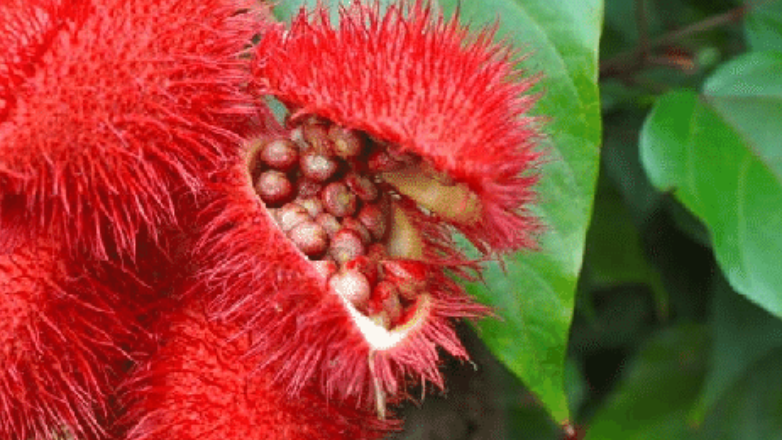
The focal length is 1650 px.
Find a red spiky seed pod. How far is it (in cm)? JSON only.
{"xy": [93, 82], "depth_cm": 19.9}
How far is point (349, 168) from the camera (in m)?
0.212
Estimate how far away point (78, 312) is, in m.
0.213
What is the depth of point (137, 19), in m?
0.204
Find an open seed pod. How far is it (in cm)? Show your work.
Position in the image: (329, 266)
Opposite edges: (244, 148), (413, 381)
Size in the image = √((413 - 244)² + (381 - 148)²) = 288 px
Physical size ≈ 3.6 cm
Distance from the camera = focal length · physical size / size in the image = 1650 · 3.6 / 288 = 20.6 cm
